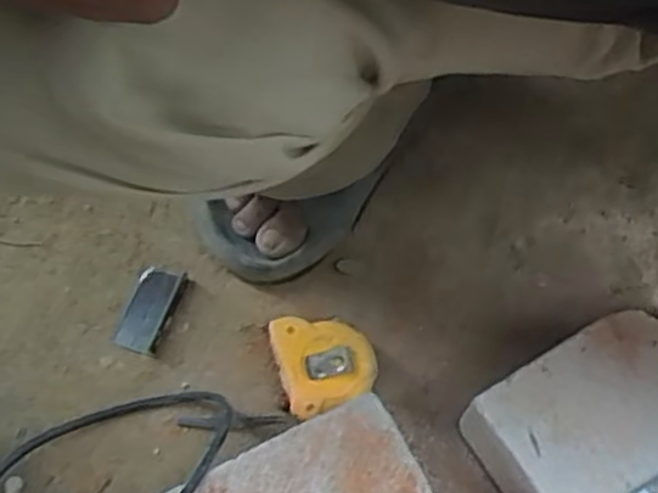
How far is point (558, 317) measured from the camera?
1.905 feet

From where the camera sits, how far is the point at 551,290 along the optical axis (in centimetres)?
58.8

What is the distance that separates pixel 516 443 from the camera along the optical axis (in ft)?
1.520

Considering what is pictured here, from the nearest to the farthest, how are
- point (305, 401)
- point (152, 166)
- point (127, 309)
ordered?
point (152, 166) < point (305, 401) < point (127, 309)

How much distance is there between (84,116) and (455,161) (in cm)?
45.1

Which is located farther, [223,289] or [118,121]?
[223,289]

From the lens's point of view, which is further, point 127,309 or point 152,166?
point 127,309

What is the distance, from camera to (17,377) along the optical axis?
1.843ft

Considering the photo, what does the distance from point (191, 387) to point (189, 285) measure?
0.254 ft

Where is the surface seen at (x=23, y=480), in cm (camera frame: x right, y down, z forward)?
(-20.6, 15.9, 52.9)

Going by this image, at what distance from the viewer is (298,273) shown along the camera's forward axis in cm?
58.7

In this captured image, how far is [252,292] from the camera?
59.3cm

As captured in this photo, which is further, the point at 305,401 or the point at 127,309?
the point at 127,309

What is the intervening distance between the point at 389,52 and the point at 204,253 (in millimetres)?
344

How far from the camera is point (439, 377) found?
562 millimetres

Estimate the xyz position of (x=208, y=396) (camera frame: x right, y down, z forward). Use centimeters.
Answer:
(-8.2, 10.3, 53.6)

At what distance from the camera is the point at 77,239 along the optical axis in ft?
2.004

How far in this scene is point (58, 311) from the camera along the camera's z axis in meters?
0.582

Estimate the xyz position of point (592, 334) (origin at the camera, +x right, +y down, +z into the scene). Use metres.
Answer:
(0.169, 0.056, 0.491)

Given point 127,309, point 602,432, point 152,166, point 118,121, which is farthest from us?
point 127,309

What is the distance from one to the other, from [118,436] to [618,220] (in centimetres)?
41.0

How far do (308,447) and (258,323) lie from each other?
0.457 ft

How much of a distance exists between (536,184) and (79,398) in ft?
1.257
